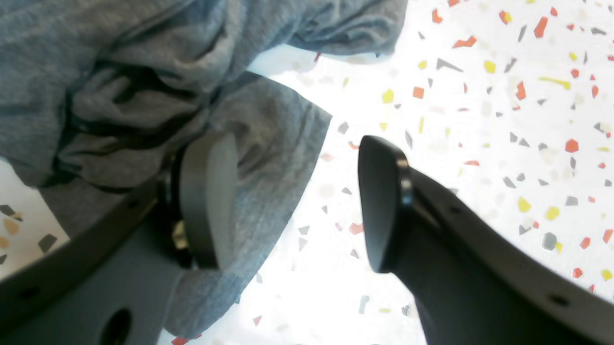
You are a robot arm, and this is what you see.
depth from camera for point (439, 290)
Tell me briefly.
The depth of point (439, 290) is 0.075 m.
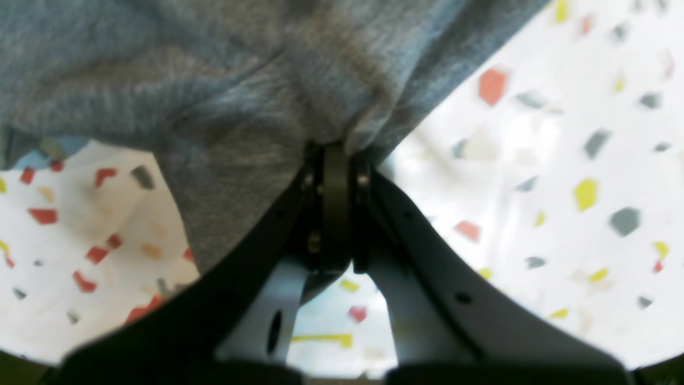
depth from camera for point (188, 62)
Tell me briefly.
The depth of point (188, 62) is 0.097 m.
